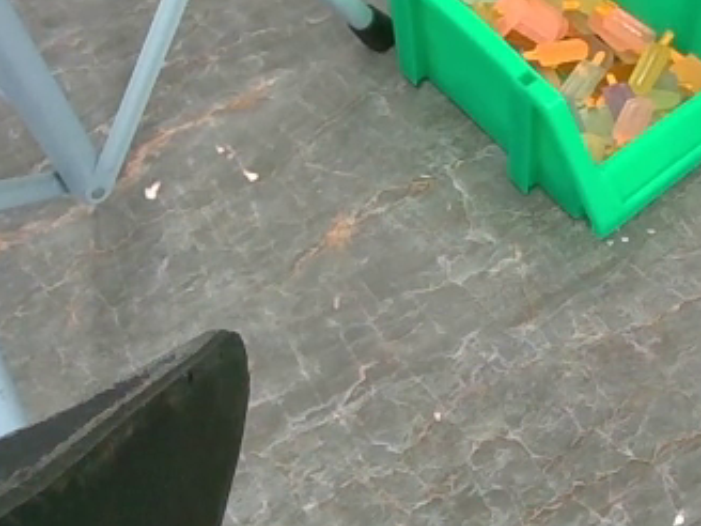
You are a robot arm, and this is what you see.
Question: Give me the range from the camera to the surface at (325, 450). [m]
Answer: 0.390

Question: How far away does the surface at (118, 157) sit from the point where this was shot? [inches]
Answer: 16.8

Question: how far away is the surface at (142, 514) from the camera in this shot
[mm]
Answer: 112

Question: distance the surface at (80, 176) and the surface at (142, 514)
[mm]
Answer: 337

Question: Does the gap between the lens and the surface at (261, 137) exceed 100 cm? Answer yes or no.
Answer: no

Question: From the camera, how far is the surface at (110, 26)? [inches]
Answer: 21.1

